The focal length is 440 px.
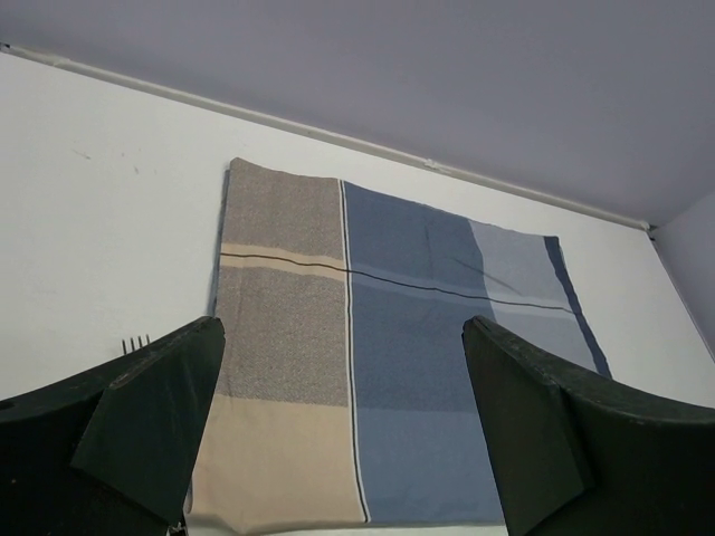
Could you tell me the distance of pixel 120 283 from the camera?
16.37 inches

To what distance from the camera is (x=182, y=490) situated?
116mm

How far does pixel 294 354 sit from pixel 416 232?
253 millimetres

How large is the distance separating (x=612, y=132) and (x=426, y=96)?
325mm

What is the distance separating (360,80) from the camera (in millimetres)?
607

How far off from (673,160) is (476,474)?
2.214 feet

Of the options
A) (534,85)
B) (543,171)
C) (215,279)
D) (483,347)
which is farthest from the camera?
(543,171)

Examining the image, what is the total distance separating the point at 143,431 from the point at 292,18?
55.9 centimetres

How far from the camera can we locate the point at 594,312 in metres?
0.671

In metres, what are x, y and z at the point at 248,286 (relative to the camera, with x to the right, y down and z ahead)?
(-0.117, 0.013, 0.458)

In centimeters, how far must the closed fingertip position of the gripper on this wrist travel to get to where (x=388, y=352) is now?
34.4

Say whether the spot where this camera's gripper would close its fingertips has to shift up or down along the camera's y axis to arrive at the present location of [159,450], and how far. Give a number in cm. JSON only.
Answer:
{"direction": "down", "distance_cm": 2.6}

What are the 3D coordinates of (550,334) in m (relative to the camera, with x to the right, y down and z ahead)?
(0.261, 0.083, 0.600)

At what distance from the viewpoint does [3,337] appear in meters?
0.355

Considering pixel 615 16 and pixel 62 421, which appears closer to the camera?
pixel 62 421

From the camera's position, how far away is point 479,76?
2.001 feet

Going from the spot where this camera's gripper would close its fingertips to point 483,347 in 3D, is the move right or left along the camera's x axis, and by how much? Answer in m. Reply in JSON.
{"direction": "right", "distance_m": 0.042}

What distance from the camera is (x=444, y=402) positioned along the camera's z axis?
47.8cm

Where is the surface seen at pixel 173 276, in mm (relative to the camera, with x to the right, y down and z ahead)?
(-189, 2, 440)

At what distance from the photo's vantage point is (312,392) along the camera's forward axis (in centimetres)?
42.6

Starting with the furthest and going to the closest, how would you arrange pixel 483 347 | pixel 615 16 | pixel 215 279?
pixel 615 16 > pixel 215 279 > pixel 483 347

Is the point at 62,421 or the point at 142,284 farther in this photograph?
the point at 142,284

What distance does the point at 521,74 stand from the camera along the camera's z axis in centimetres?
61.0

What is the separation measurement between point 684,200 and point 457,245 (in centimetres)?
56.7

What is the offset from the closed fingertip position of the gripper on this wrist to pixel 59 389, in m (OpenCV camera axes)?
(-0.053, 0.006, -0.065)

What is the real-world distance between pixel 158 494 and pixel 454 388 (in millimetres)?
426

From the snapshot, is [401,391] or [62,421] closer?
[62,421]
